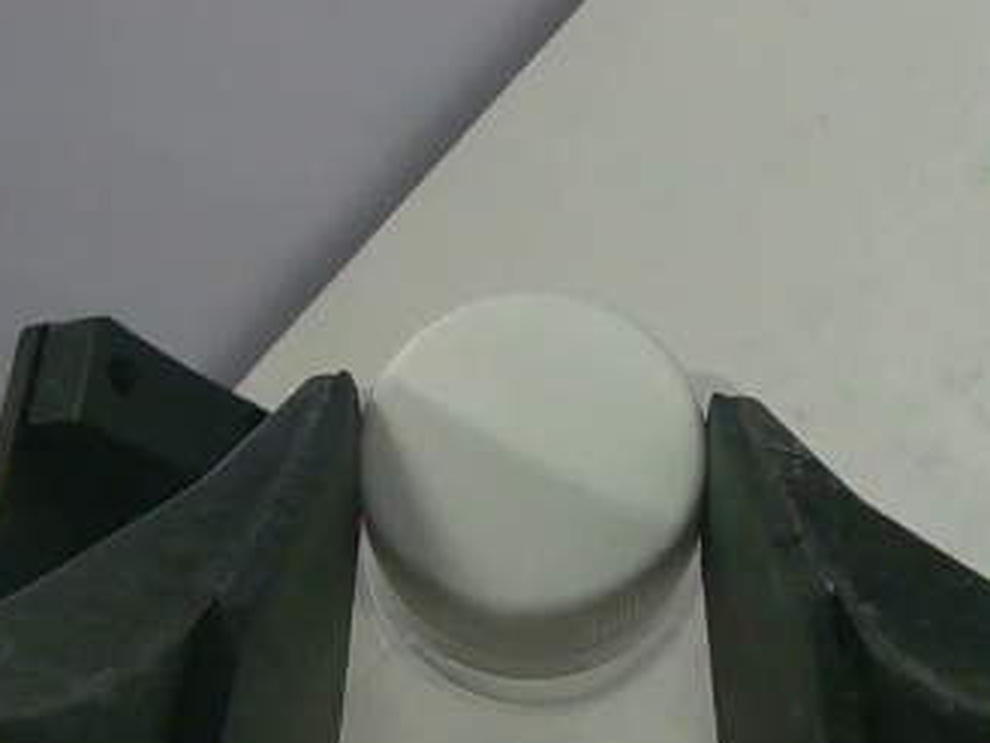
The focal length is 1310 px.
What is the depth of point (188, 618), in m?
0.081
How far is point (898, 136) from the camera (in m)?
0.628
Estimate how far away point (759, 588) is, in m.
0.108
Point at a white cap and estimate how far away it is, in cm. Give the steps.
Pixel: (528, 470)
Edge pixels: (532, 296), (532, 678)
Apparent size = 678 - 296 = 382 px
True size ≈ 4.4 cm
Distance = focal length × true size / apparent size = 1310 × 4.4 / 382 = 15.1 cm
